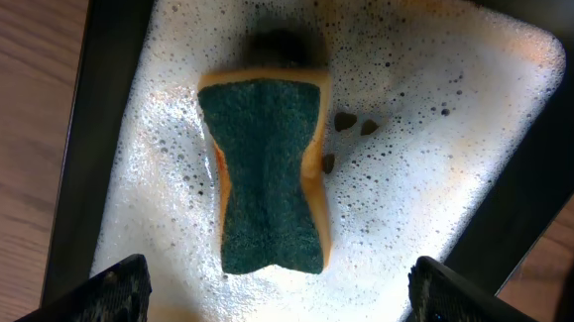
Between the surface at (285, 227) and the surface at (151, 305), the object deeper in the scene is the surface at (151, 305).
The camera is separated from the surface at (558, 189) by 16cm.
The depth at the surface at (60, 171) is 17cm.
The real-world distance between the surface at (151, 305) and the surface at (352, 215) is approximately 13cm.
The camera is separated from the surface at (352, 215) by 17cm.
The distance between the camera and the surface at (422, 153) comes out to 16cm.
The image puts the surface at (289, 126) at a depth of 13cm.
